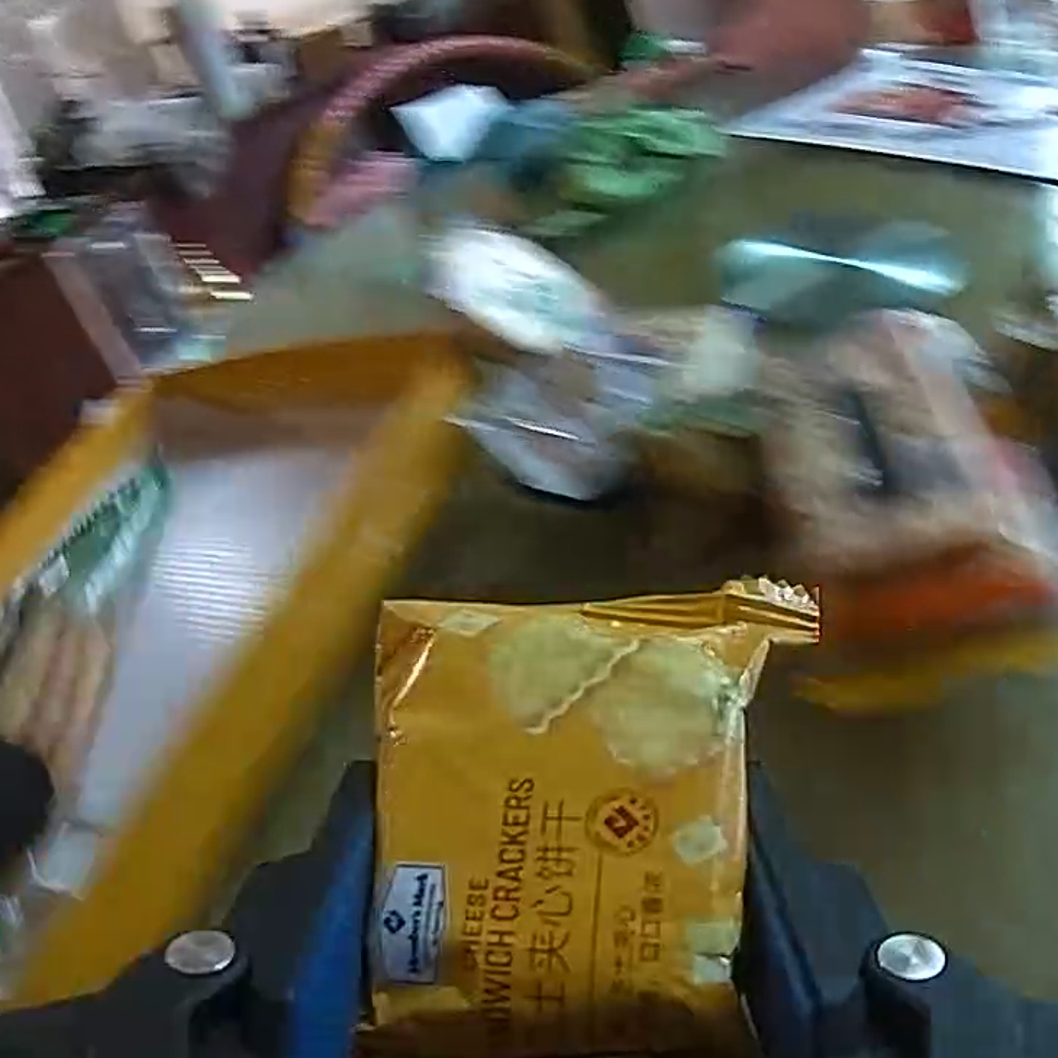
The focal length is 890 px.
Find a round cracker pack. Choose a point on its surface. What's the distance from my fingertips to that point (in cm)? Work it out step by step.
Where the fingertips would meet: pixel (555, 811), depth ≈ 12.9 cm
Round cracker pack: pixel (554, 921), depth ≈ 9.3 cm
Forward = object depth − fingertip depth = 9.3 − 12.9 = -3.6 cm
Right of the fingertips ≈ 0.0 cm
Down from the fingertips ≈ 0.2 cm
Distance = √(forward² + right² + down²) = √((-3.6)² + 0.0² + 0.2²) = 3.6 cm
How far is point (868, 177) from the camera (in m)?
0.475
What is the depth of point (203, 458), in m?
0.439
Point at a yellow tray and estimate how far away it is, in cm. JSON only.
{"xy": [160, 867], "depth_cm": 22.7}
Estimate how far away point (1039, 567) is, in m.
0.200
